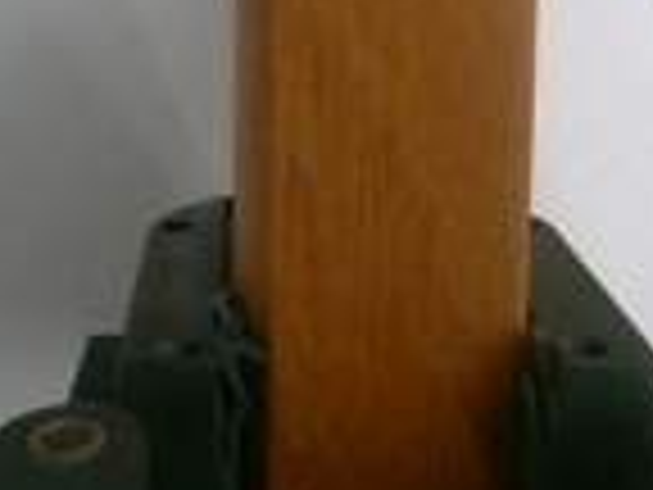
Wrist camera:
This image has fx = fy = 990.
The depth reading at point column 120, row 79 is 236 mm.
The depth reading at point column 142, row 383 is 78 mm.
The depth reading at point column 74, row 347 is 223 mm.
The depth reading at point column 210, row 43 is 250 mm.
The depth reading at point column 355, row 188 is 85 mm.
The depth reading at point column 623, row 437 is 82 mm.
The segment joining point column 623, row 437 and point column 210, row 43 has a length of 189 mm.
